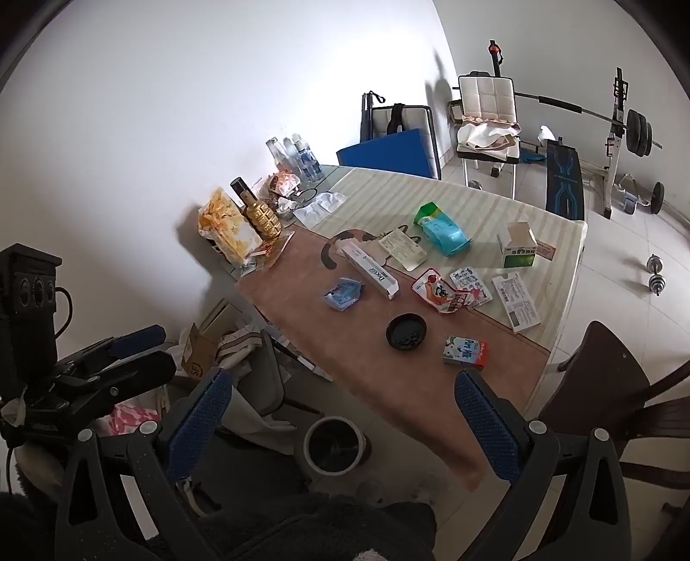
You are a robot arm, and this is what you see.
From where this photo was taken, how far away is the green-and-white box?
19.9 in
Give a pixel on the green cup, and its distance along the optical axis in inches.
not in the image
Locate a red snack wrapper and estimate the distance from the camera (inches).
[440, 294], 23.5 in
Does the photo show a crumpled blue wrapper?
yes
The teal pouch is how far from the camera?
26.1 in
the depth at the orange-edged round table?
orange-edged round table not visible
